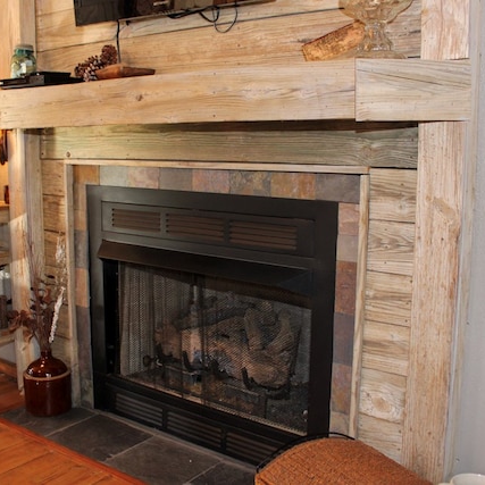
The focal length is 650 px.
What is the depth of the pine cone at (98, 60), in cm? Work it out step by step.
Edge pixels: (74, 77), (116, 48)
Physical span ≈ 17.5 cm
Apparent span = √((116 − 74)² + (77 − 48)²) = 51 px
Distance from the camera = focal length × physical span / apparent span = 650 × 17.5 / 51 = 223.0 cm
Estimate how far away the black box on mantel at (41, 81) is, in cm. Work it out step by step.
Edge pixels: (0, 85), (81, 78)
Physical span ≈ 29.0 cm
Apparent span = √((81 − 0)² + (85 − 78)²) = 81 px
Distance from the camera = focal length × physical span / apparent span = 650 × 29.0 / 81 = 232.7 cm
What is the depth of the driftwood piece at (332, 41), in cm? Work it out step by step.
Edge pixels: (303, 58), (364, 31)
Physical span ≈ 18.3 cm
Apparent span = √((364 − 303)² + (58 − 31)²) = 67 px
Distance from the camera = focal length × physical span / apparent span = 650 × 18.3 / 67 = 177.5 cm
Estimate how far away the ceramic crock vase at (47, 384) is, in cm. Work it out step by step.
Edge pixels: (47, 350), (47, 417)
Physical span ≈ 27.6 cm
Apparent span = 417 − 350 = 67 px
Distance from the camera = focal length × physical span / apparent span = 650 × 27.6 / 67 = 267.8 cm
